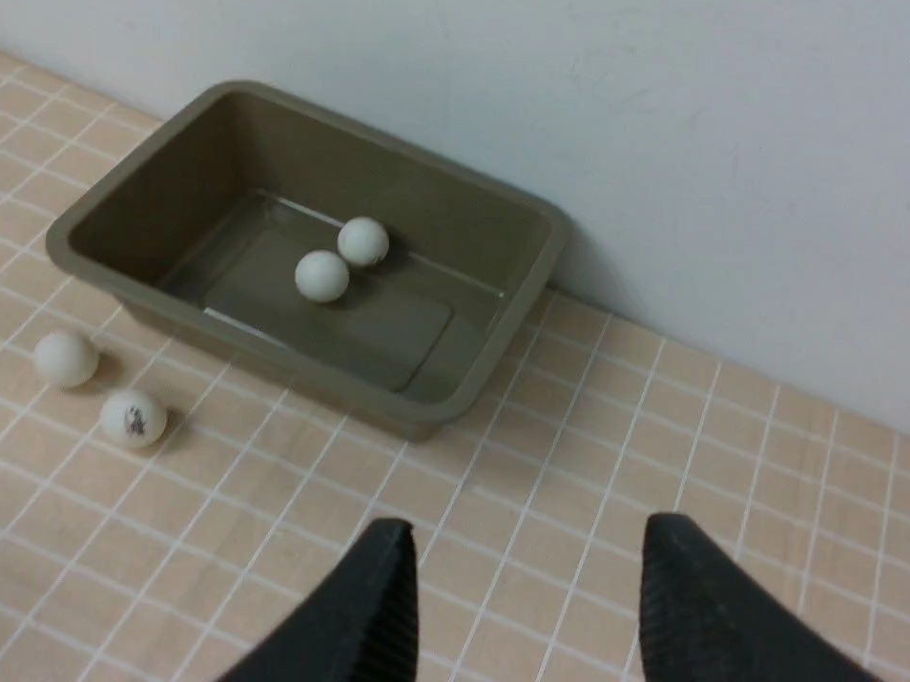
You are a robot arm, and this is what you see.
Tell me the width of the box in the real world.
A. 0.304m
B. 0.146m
A
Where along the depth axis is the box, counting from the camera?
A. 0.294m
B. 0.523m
B
